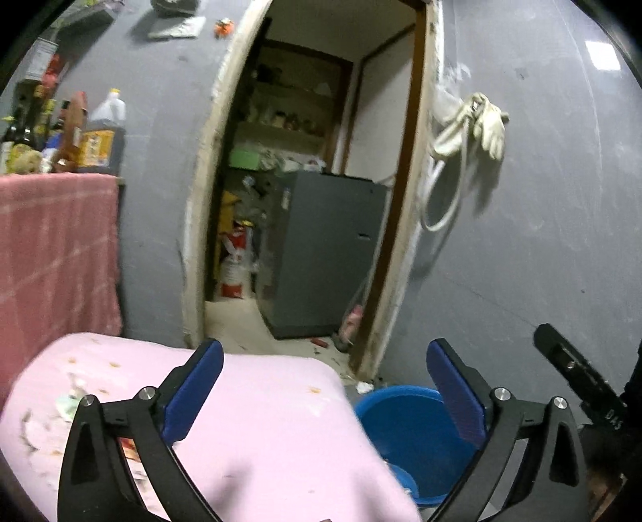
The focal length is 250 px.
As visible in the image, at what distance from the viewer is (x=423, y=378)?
849 mm

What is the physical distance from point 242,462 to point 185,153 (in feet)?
2.207

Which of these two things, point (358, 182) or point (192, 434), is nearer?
point (192, 434)

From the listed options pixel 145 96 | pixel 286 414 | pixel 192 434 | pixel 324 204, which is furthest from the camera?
pixel 324 204

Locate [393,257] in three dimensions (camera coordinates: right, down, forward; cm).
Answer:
(26.7, -4.9, 90.2)

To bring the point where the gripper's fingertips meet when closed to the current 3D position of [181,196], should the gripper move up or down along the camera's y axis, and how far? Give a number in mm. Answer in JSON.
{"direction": "up", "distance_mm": 232}

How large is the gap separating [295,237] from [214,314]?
710mm

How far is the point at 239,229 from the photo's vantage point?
1.537 metres

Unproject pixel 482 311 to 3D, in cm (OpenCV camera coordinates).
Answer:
(50.8, 12.9, 65.4)

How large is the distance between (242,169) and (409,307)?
1.376m

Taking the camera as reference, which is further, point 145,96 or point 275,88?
point 275,88

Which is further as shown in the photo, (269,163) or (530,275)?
(269,163)

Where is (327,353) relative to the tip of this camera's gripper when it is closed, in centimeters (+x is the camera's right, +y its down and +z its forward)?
(2.8, 38.9, 107.9)

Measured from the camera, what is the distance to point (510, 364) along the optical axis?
52.1cm

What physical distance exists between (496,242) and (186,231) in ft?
2.993

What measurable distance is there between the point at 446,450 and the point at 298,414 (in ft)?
1.294

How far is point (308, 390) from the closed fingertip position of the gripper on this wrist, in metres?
0.197

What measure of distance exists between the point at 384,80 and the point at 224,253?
1599 millimetres

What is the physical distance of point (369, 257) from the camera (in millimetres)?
1275

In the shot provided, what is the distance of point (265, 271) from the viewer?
1.381 m

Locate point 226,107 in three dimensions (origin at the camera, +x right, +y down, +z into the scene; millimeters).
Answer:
(-271, -459, 543)

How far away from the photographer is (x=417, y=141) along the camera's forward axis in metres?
0.777

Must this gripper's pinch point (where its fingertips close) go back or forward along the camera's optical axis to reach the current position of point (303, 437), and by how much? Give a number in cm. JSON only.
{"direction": "forward", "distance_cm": 8.2}

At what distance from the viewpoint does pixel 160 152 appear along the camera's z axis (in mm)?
495

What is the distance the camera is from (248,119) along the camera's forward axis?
1.579 metres

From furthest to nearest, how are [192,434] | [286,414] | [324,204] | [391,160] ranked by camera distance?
[391,160], [324,204], [286,414], [192,434]

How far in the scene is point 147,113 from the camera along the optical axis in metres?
0.436
